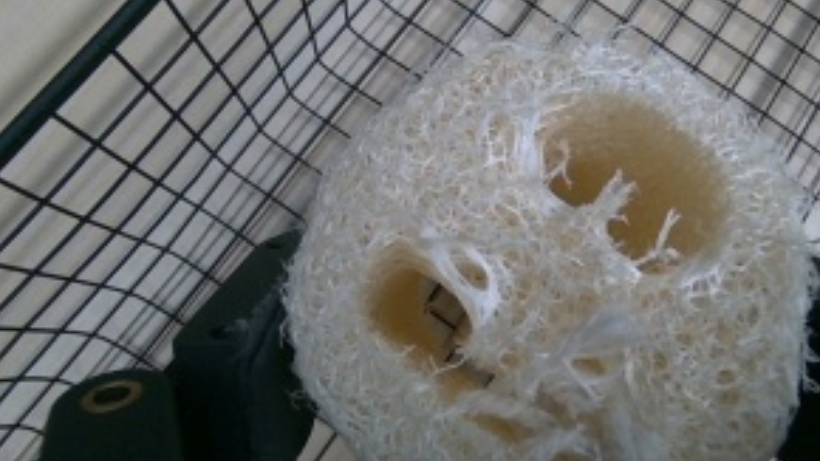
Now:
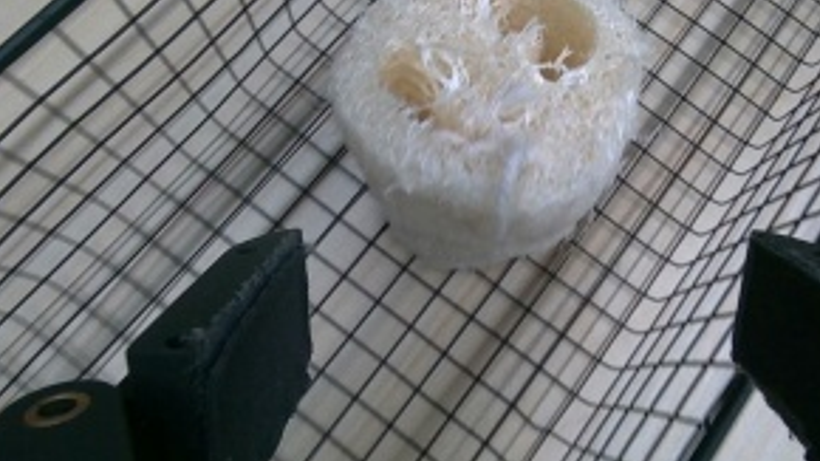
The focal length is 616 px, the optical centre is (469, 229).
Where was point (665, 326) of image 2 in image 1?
hidden
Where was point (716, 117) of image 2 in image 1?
hidden
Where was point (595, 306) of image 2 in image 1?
hidden
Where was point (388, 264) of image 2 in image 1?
hidden
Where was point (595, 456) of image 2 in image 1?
out of view
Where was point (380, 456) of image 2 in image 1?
out of view
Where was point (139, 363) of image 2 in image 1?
on the gripper
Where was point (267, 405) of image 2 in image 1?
on the gripper
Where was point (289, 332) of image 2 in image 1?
on the gripper
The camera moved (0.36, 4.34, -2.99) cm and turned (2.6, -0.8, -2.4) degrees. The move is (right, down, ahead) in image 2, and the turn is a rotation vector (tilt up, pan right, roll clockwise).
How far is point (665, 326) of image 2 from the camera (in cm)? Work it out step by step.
Same point in image 1: hidden, so can't triangulate
Depth by eye: about 19.3 cm
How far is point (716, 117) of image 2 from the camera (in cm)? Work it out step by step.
Same point in image 1: hidden, so can't triangulate
Depth by eye: about 21.0 cm
